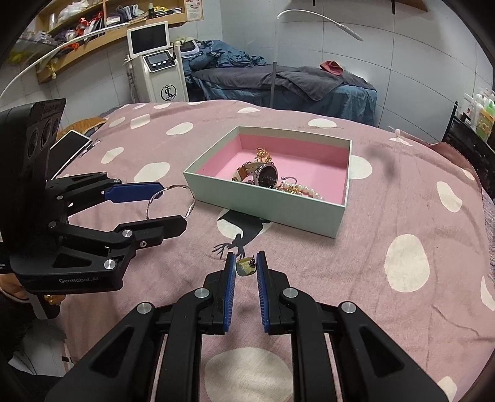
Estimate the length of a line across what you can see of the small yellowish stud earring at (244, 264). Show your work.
Actual size ~ 1.3 cm
Opposite edges: (244, 257), (246, 276)
Apparent size = sqrt((246 - 244)**2 + (276 - 257)**2) = 19 px
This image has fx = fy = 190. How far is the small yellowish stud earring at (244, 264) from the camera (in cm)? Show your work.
Depth = focal length * actual size / apparent size = 190 * 1.3 / 19 = 13.0 cm
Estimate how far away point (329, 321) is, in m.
0.063
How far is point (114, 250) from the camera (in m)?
0.093
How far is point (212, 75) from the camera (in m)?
1.308
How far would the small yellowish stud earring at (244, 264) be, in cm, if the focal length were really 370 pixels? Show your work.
Depth = focal length * actual size / apparent size = 370 * 1.3 / 19 = 25.3 cm
